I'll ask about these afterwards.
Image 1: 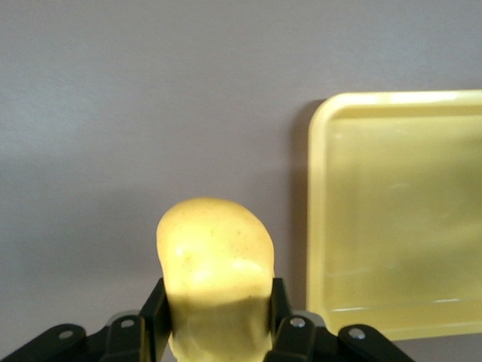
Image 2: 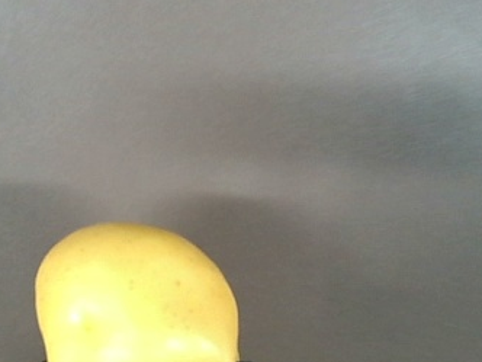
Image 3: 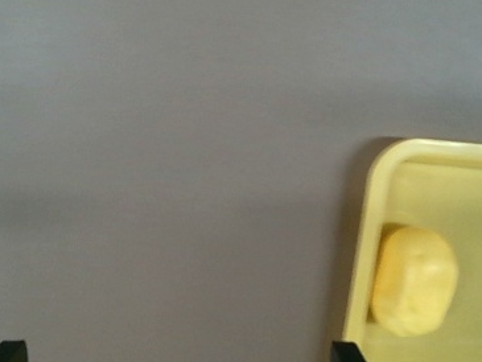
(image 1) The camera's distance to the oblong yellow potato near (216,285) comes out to 13.5 centimeters.
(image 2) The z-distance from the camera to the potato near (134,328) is 13.0 centimeters.
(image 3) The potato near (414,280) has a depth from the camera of 41.0 centimeters.
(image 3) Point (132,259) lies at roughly 44.4 centimeters from the camera.
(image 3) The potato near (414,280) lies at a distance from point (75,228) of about 28.3 centimeters.
